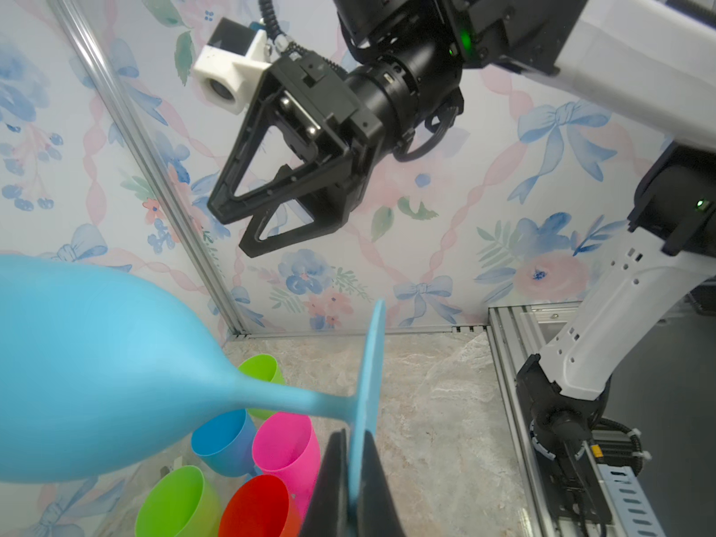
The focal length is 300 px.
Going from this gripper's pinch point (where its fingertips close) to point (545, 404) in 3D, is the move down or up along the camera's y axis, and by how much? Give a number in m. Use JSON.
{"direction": "down", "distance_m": 0.113}

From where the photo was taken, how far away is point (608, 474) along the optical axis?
0.429m

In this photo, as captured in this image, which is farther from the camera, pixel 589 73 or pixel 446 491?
pixel 446 491

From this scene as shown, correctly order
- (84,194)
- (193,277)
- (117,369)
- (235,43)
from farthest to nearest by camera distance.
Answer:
(193,277) → (84,194) → (235,43) → (117,369)

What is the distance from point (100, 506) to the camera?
0.538 metres

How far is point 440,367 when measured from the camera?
0.637 metres

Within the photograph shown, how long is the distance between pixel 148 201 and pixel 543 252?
89.5 centimetres

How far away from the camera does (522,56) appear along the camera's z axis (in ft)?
0.679

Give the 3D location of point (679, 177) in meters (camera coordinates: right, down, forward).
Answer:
(0.281, -0.074, 0.274)

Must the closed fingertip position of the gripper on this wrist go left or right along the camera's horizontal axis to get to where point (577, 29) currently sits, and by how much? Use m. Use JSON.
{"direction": "right", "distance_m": 0.143}

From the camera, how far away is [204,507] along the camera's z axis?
1.173 feet

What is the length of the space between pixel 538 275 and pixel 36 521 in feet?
3.302

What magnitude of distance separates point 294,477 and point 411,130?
38.8 cm

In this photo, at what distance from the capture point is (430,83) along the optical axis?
0.737 ft

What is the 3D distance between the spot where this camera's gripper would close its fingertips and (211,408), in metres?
0.049

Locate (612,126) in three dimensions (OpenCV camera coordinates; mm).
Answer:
(420, -219, 516)

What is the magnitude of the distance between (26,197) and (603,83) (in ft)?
2.554

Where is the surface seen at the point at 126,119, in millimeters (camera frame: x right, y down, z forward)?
(-499, -299, 641)

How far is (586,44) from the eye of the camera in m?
0.204

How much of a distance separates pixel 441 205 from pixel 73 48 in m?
0.776

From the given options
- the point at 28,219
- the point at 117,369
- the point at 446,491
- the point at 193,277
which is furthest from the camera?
the point at 193,277

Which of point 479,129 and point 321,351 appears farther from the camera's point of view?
point 321,351

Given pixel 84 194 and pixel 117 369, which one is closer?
pixel 117 369

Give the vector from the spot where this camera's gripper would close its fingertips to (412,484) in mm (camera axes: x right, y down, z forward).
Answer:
(89, 267, 379)

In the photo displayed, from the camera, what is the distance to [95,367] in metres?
0.087

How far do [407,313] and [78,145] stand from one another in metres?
0.784

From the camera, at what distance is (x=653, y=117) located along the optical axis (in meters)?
0.229
